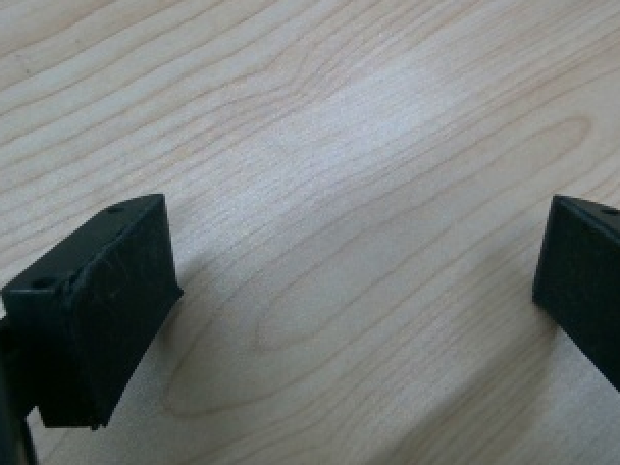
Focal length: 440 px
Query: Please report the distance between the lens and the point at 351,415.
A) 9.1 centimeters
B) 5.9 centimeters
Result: A
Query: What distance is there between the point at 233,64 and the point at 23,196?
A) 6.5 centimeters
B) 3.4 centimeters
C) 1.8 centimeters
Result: A
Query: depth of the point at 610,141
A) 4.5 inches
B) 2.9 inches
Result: A
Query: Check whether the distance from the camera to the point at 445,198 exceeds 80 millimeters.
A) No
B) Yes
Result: B
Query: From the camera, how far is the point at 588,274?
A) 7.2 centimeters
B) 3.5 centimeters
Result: A
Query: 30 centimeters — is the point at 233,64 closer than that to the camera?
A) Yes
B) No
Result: A
